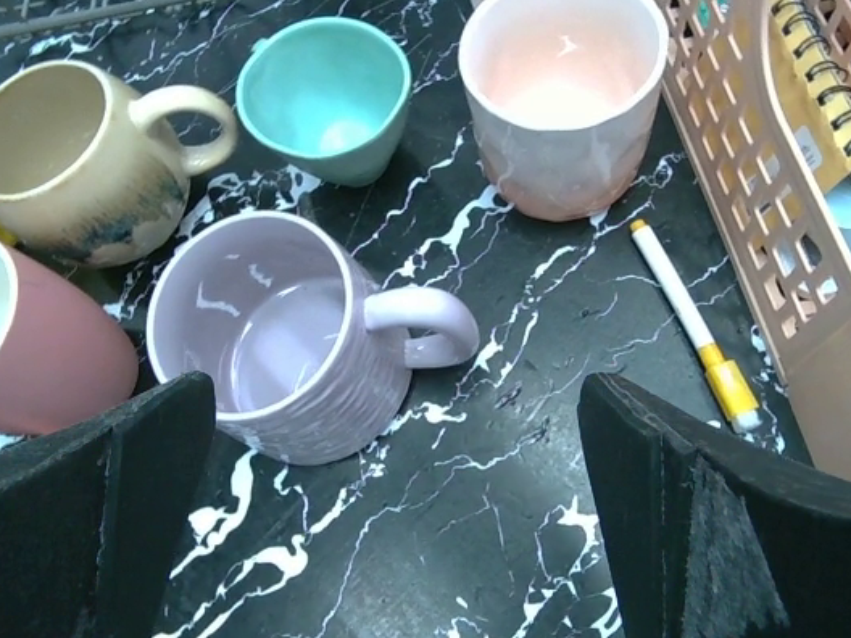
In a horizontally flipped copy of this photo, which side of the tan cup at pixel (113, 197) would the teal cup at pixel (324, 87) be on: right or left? Left
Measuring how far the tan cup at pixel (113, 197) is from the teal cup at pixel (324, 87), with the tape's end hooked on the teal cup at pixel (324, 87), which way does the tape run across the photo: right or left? Left
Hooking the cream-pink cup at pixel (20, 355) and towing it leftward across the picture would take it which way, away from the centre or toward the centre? Away from the centre
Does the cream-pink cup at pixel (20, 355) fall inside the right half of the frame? No
